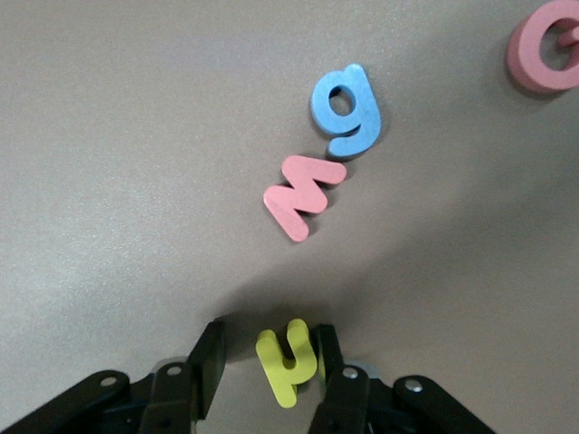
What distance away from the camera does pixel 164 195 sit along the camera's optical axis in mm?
149

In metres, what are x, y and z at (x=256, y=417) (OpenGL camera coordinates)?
(-0.017, -0.091, -0.161)

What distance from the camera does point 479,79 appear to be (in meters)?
0.14

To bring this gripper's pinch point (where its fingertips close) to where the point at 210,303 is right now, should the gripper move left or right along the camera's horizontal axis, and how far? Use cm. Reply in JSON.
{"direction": "left", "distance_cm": 2.6}

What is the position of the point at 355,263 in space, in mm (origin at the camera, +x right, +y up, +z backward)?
(27, -18, -151)

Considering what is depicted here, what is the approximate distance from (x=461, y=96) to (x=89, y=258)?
172 millimetres

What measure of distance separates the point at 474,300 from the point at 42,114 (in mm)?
201

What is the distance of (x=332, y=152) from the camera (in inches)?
5.43

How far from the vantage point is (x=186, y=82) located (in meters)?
0.14

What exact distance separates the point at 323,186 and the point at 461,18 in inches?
3.39

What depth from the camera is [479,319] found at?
6.00 inches

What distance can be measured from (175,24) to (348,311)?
0.459 ft

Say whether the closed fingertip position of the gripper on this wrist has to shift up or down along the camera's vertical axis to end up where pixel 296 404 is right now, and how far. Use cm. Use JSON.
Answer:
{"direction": "down", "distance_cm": 2.2}

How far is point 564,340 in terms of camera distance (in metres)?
0.15

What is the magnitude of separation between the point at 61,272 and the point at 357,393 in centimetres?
13.5

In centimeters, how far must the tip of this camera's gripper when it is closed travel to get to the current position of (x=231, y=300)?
3.3

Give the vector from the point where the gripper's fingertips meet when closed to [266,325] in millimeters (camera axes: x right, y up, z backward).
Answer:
(-1, 16, 9)

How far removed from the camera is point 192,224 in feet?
0.49

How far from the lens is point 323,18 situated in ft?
0.46

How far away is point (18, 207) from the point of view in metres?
0.15

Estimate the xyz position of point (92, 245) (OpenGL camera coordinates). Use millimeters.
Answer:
(-87, -11, -153)

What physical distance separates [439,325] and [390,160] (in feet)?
0.25
